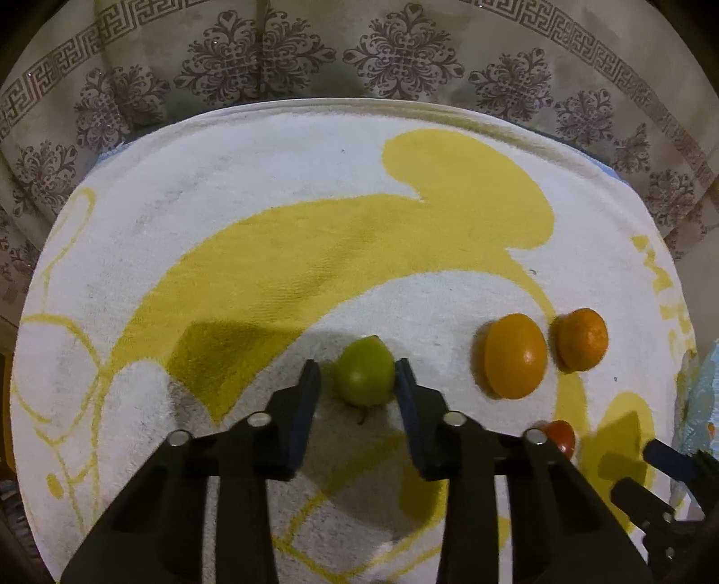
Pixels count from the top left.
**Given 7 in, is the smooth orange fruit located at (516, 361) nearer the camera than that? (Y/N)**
Y.

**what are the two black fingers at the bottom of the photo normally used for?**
gripping and picking things up

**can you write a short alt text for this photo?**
a black gripper reaches around a round green fruit on a white and yellow cloth, with orange and red fruits off to the right.

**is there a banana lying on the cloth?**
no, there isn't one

